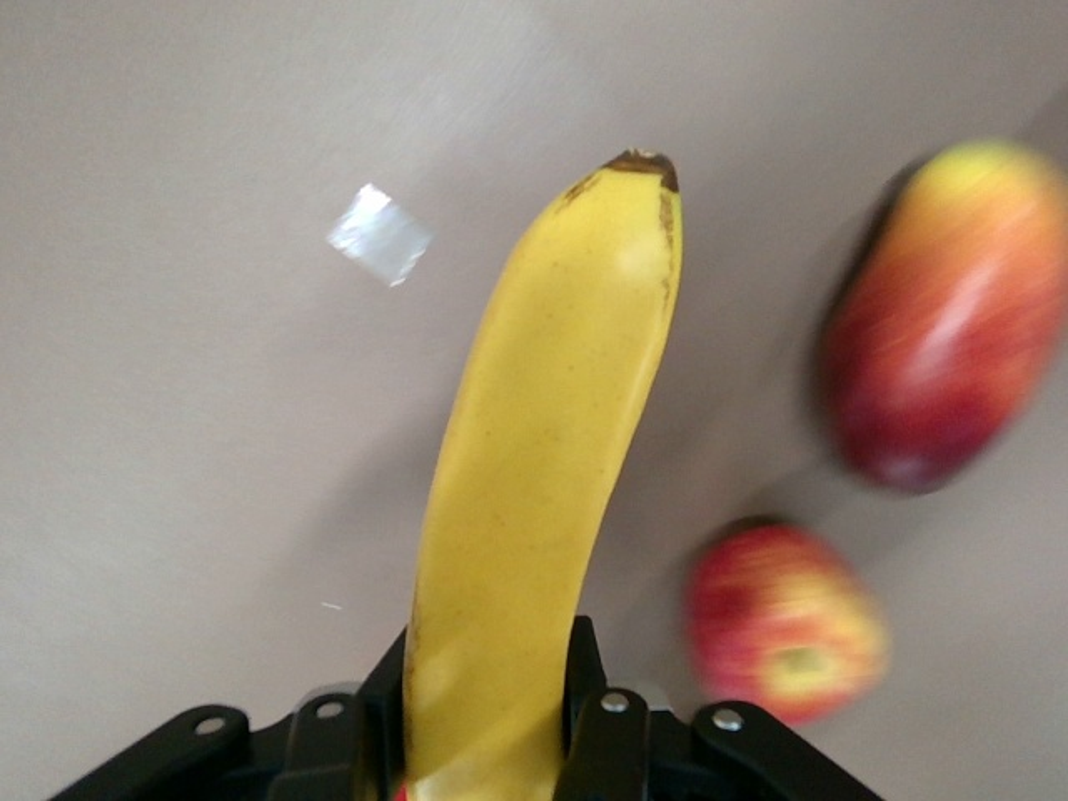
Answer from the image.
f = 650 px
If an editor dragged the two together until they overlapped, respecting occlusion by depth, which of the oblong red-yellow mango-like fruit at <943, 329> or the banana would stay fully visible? the banana
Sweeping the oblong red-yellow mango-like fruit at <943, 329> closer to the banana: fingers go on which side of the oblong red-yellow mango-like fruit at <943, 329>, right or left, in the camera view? right
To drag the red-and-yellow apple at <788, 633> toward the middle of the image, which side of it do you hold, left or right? left
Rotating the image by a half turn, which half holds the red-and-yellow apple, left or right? left
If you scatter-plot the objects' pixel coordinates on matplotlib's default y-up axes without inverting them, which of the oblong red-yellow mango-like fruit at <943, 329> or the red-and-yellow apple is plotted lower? the oblong red-yellow mango-like fruit
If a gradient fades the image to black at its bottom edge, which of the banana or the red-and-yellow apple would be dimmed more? the red-and-yellow apple
